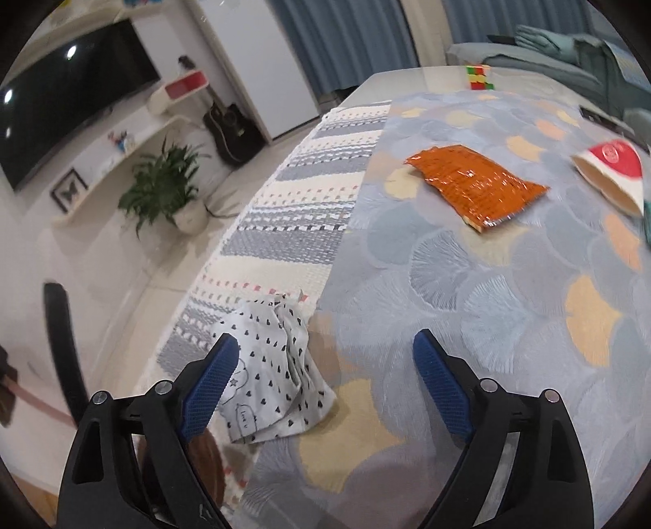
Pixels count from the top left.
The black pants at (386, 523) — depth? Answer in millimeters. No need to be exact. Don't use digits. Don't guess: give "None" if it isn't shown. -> None
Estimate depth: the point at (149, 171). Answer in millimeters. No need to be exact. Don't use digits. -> nine hundred nineteen millimetres
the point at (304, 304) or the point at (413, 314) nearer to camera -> the point at (413, 314)
